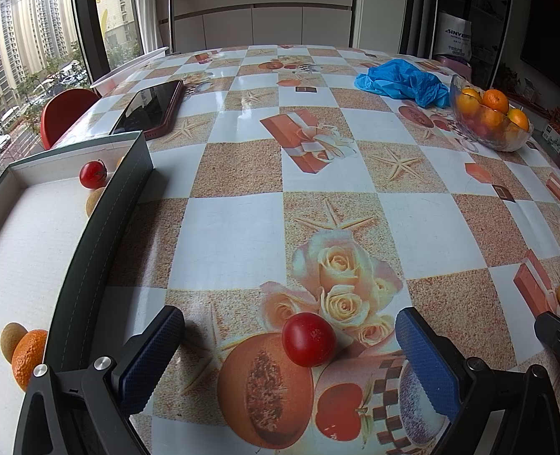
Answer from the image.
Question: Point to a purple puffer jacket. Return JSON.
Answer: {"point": null}

Question: Depth of the phone from the viewer? Report lengths in centimetres. Return JSON.
Answer: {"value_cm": 25.7}

Question: Work out how much farther the point at (483, 118) lies from the camera than the red tomato at (308, 338) does. Report lengths in centimetres. Return JSON.
Answer: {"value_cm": 10.5}

